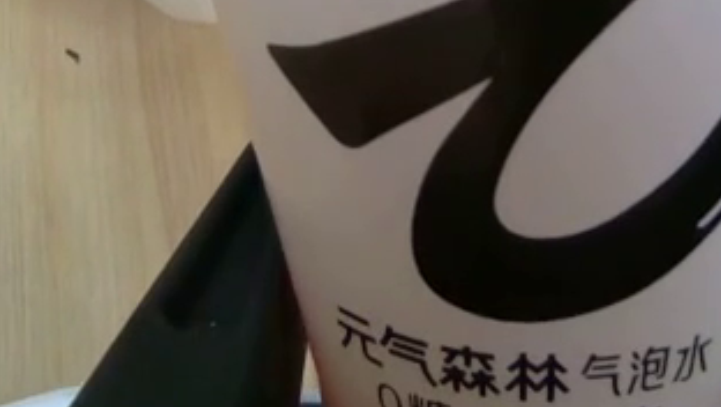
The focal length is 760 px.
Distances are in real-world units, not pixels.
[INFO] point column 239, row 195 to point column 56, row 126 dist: 14.6 cm
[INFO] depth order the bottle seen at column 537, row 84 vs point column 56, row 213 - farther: point column 56, row 213
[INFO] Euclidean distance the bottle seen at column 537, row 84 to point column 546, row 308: 2.3 cm
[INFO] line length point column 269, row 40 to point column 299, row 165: 1.3 cm
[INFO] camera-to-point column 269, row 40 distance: 6.4 cm
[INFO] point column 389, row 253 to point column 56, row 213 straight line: 16.7 cm
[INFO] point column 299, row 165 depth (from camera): 7.2 cm
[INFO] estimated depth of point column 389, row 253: 7.1 cm
